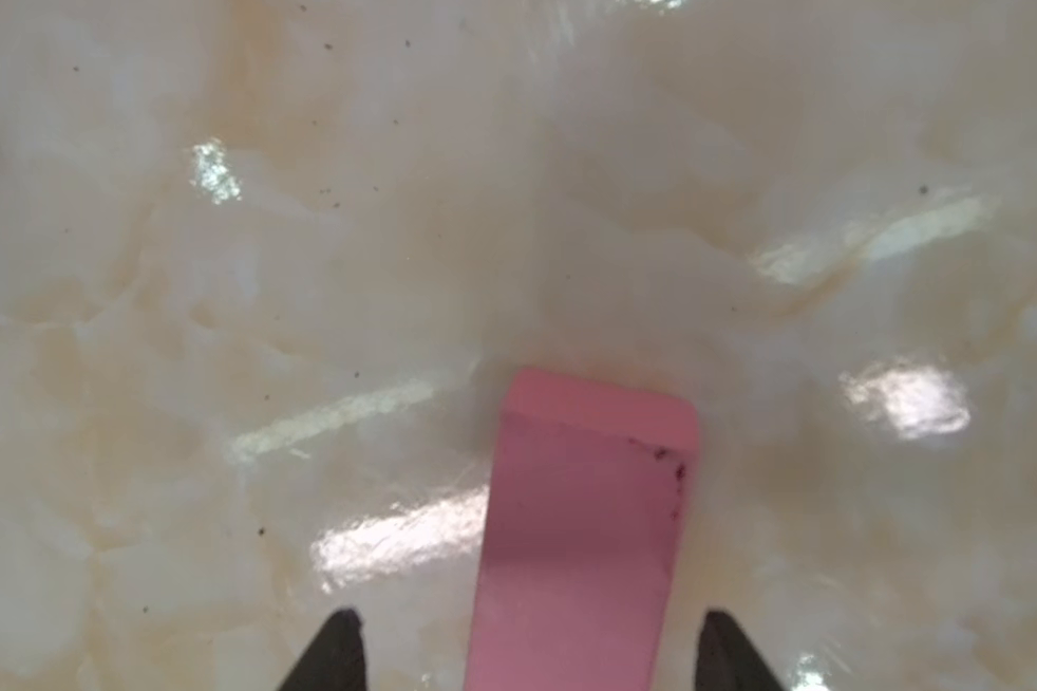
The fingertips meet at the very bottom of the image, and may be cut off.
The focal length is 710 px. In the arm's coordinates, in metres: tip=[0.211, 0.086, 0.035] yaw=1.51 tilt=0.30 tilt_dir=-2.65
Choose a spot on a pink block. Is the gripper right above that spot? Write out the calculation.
Pink block: at (580, 585)
Where the gripper would land: (562, 609)
Error right in the image ≈ 0.003 m
Error up in the image ≈ 0.004 m
Image right, in the arm's axes = (cos(yaw), sin(yaw)) = (cos(1.51), sin(1.51)) = (0.061, 0.998)
Image up, in the arm's axes = (-sin(yaw), cos(yaw)) = (-0.998, 0.061)
Move = error right * image right + error up * image up = 0.003 * (0.061, 0.998) + 0.004 * (-0.998, 0.061) = (-0.004, 0.003) m
New position = tip + move = (0.211, 0.086) + (-0.004, 0.003) = (0.207, 0.089) m
Distance to move = sqrt((-0.004)^2 + 0.003^2) = 0.005 m
Lined up (within 0.02 m)? 0.005 < 0.02, so yes
